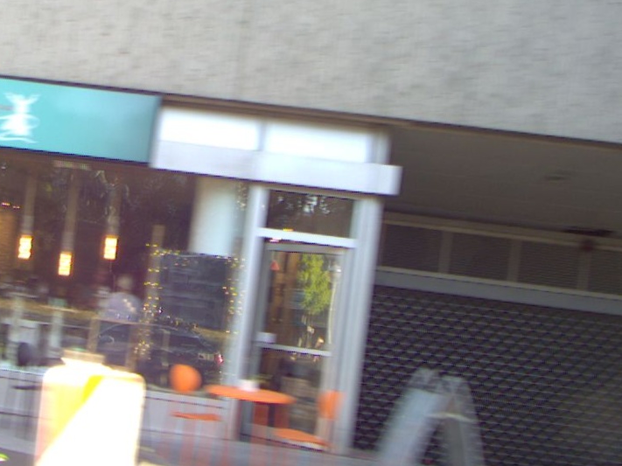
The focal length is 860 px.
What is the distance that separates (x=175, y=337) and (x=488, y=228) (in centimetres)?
528

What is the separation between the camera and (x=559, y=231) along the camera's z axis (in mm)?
13028

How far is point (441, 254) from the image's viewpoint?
12.7m

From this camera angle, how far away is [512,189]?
11.6 metres

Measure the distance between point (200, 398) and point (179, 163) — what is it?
7.97 ft

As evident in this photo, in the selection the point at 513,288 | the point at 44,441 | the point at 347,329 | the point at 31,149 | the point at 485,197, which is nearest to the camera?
the point at 44,441

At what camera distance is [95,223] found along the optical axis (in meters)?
16.6

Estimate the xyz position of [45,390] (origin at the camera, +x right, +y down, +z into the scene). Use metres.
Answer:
(-2.84, 1.62, 8.92)

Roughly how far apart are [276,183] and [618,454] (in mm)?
12958

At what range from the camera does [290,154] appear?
9605 millimetres

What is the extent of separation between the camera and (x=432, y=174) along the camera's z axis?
440 inches

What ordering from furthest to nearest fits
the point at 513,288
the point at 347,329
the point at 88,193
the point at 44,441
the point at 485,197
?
the point at 88,193 → the point at 513,288 → the point at 485,197 → the point at 347,329 → the point at 44,441

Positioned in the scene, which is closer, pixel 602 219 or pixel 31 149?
pixel 31 149

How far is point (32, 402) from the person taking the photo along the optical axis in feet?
29.0

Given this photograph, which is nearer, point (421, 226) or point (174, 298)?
point (174, 298)

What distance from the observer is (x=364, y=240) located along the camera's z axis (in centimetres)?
963

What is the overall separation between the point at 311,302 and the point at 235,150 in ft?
5.92

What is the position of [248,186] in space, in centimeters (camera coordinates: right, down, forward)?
(-71, -49, 975)

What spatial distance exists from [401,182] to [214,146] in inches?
118

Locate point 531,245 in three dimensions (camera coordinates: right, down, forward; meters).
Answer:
(3.02, 0.22, 13.42)

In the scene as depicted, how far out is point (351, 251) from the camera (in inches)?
380

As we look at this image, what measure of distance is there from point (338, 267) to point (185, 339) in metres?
2.41

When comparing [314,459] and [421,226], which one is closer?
[314,459]
